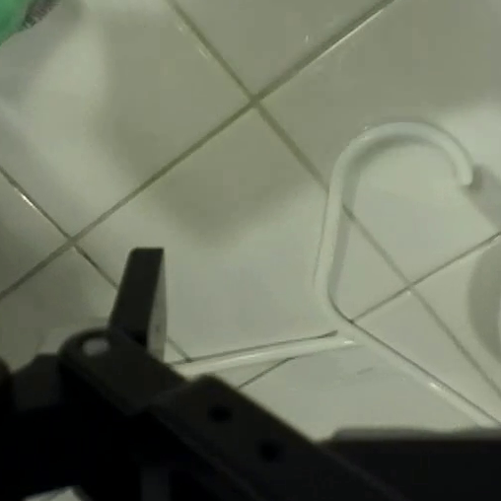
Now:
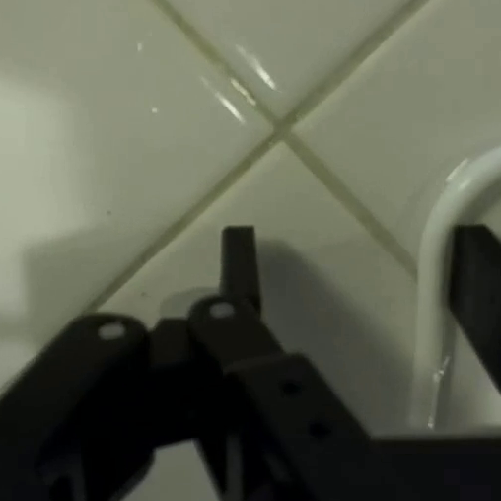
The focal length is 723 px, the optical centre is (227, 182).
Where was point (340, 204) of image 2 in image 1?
[285, 146]
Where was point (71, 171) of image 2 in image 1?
[134, 112]
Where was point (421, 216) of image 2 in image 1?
[333, 158]
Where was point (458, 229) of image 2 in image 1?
[347, 167]
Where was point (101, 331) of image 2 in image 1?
on the gripper
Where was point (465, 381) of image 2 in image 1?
[349, 250]
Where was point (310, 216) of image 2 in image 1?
[267, 151]
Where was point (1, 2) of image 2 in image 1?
[102, 16]
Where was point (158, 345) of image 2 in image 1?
on the gripper
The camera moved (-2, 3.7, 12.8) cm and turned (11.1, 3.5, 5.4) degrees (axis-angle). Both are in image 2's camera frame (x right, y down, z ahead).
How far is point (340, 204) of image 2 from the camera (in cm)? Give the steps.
Same point in image 1: (285, 146)
Lens distortion: small
With the camera's turn undone = (285, 146) rotated by (-11.1, -3.5, -5.4) degrees = (244, 283)
Shift in x = 244 - 340 = -96 px
Pixels from centre = 244 - 227 = 17 px
Depth = (focal length × move right - pixels from centre × move ahead) / shift = (723 × (-2) - 17 × 12.8) / (-96) = (-1446 - 217.6) / (-96) = -1663.6 / (-96) = 17.3 cm
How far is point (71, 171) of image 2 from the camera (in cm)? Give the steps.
Same point in image 1: (134, 112)
Lens distortion: small
With the camera's turn undone = (134, 112) rotated by (-11.1, -3.5, -5.4) degrees = (89, 264)
Shift in y = 264 - 171 = 93 px
Pixels from centre = 264 - 182 = 82 px
Depth = (focal length × move down - pixels from centre × move ahead) / shift = (723 × 3.7 - 82 × 12.8) / 93 = (2675.1 - 1049.6) / 93 = 1625.5 / 93 = 17.5 cm
